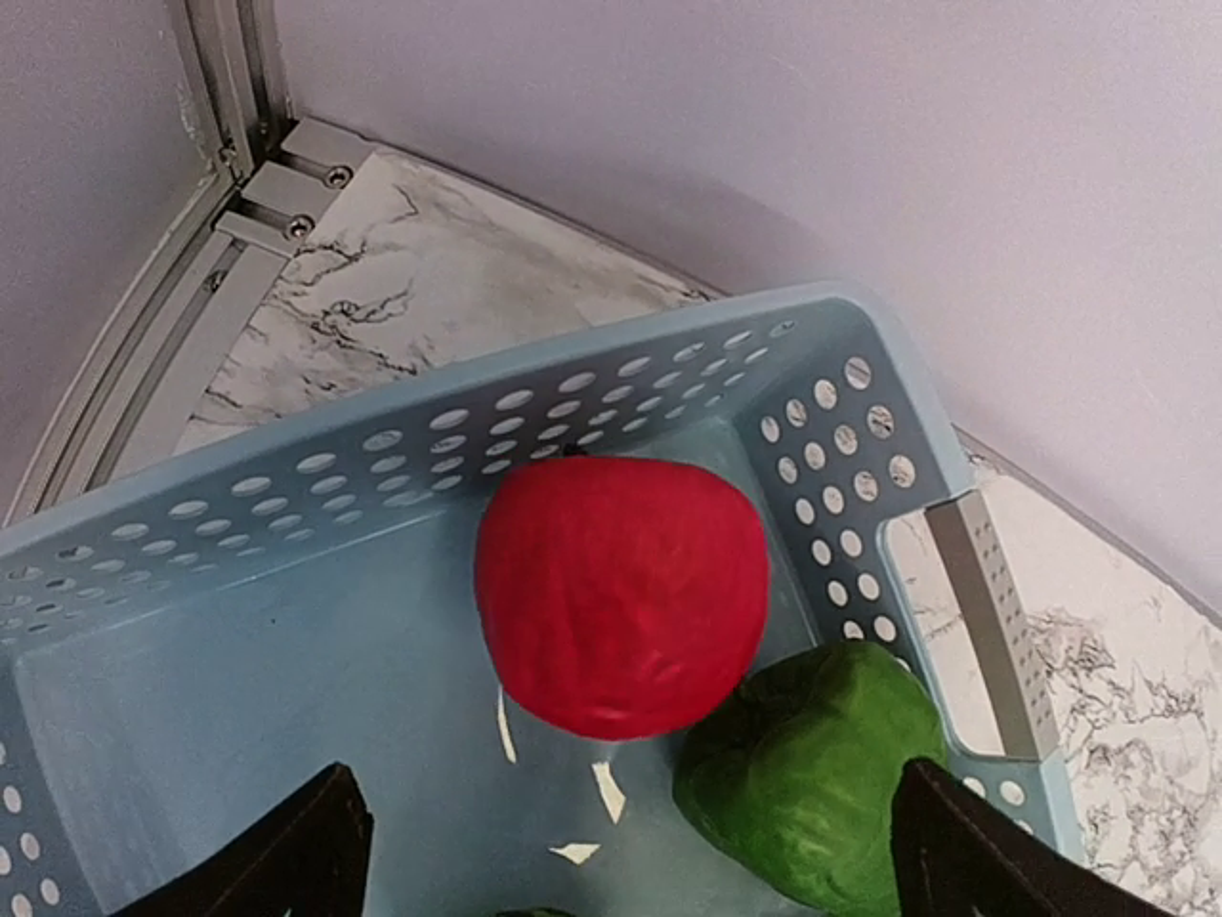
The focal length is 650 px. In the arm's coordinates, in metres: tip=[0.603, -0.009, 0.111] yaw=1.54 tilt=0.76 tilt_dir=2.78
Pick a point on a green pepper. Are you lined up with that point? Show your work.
Green pepper: at (787, 778)
Going straight down, the gripper lands at: (535, 733)
Error right in the image ≈ 0.052 m
Error up in the image ≈ -0.007 m
Image right, in the arm's axes = (cos(yaw), sin(yaw)) = (cos(1.54), sin(1.54)) = (0.031, 1.000)
Image up, in the arm's axes = (-sin(yaw), cos(yaw)) = (-1.000, 0.031)
Move = error right · image right + error up · image up = 0.052 · (0.031, 1.000) + (-0.007) · (-1.000, 0.031) = (0.009, 0.052) m
Target = tip + move = (0.603, -0.009) + (0.009, 0.052) = (0.612, 0.043) m
Distance to move = √(0.009² + 0.052²) = 0.053 m
Lined up (within 0.02 m)? 0.053 ≥ 0.02, so no
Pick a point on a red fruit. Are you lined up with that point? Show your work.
Red fruit: at (621, 568)
Going straight down, the gripper lands at: (535, 733)
Error right in the image ≈ 0.009 m
Error up in the image ≈ 0.043 m
Image right, in the arm's axes = (cos(yaw), sin(yaw)) = (cos(1.54), sin(1.54)) = (0.031, 1.000)
Image up, in the arm's axes = (-sin(yaw), cos(yaw)) = (-1.000, 0.031)
Move = error right · image right + error up · image up = 0.009 · (0.031, 1.000) + 0.043 · (-1.000, 0.031) = (-0.043, 0.010) m
Target = tip + move = (0.603, -0.009) + (-0.043, 0.010) = (0.560, 0.001) m
Distance to move = √((-0.043)² + 0.010²) = 0.044 m
Lined up (within 0.02 m)? 0.044 ≥ 0.02, so no
